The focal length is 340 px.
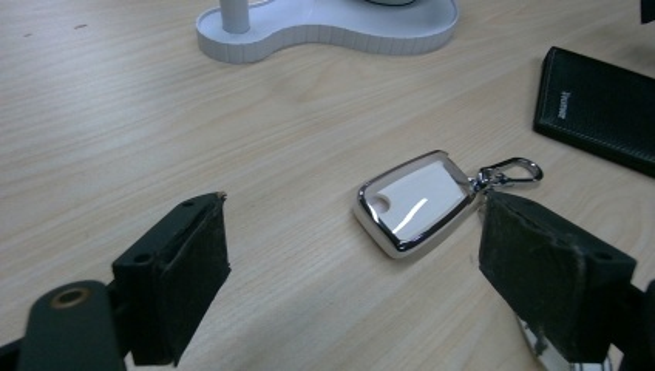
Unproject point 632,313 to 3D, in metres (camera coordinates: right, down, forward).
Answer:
(0.055, 0.023, 0.060)

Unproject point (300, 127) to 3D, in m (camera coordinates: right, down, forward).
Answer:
(-0.017, -0.037, 0.211)

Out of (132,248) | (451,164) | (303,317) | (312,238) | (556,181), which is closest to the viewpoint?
(132,248)

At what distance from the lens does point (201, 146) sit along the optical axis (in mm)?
190

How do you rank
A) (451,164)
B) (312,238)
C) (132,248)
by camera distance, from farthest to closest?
(451,164) > (312,238) > (132,248)

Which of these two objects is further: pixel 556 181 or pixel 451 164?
pixel 556 181

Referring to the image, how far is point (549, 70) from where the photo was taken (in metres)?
0.275

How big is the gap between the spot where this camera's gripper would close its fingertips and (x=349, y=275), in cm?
5.4

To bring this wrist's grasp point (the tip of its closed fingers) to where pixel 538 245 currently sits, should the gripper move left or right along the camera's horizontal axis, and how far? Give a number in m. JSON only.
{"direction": "right", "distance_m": 0.037}

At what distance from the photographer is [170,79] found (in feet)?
0.726

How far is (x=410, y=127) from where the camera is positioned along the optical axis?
22.6 cm

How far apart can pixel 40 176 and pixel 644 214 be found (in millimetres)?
342

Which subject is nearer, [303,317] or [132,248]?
[132,248]

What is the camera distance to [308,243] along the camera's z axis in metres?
0.163

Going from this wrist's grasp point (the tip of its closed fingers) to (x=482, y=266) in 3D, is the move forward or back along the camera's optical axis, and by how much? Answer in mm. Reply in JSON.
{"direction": "back", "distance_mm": 18}

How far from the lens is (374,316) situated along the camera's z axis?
14.6cm

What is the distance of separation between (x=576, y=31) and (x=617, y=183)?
0.792 ft

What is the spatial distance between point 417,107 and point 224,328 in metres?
0.188

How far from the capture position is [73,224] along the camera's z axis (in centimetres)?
15.1

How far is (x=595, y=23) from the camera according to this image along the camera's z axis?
15.50 inches

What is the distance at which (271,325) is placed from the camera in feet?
0.450

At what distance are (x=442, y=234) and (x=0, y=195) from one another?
0.702 feet

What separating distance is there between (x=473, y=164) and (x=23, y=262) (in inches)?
9.27

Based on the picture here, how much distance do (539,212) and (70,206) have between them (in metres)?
0.188

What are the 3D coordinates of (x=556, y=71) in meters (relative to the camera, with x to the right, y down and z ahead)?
(0.188, -0.094, 0.273)

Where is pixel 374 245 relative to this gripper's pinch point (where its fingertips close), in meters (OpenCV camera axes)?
(0.014, 0.022, 0.054)

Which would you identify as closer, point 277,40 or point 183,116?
point 183,116
